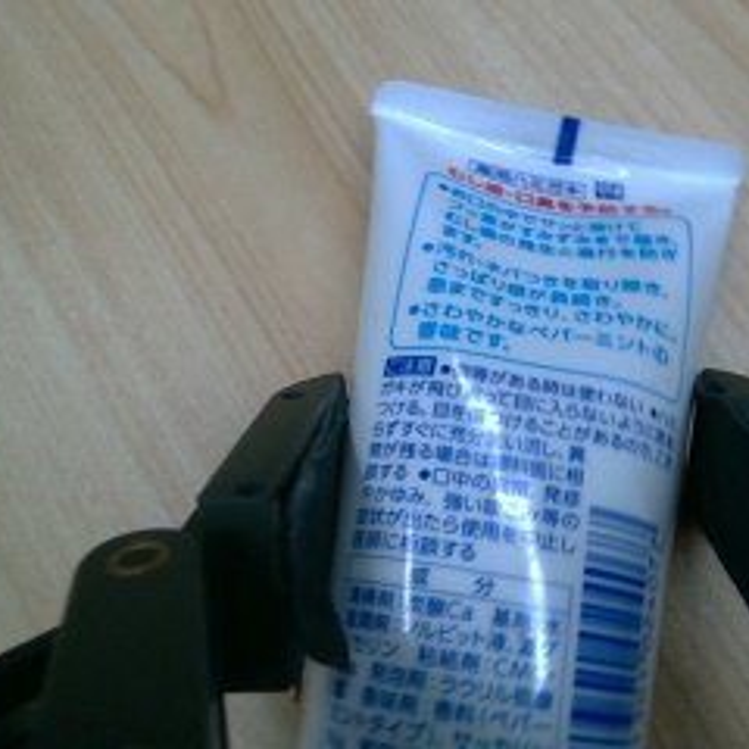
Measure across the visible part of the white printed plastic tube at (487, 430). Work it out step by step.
Actual size: about 4.1 cm
Edges: (355, 415), (681, 452)
Size in the image = sqrt((681 - 355)^2 + (452 - 415)^2) = 328 px
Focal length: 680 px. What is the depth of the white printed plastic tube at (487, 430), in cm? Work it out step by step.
Depth = focal length * actual size / size in the image = 680 * 4.1 / 328 = 8.5 cm
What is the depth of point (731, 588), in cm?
10.6
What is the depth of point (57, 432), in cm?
11.0
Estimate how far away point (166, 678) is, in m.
0.049
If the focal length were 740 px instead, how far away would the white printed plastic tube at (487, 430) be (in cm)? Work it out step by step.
Depth = focal length * actual size / size in the image = 740 * 4.1 / 328 = 9.2 cm
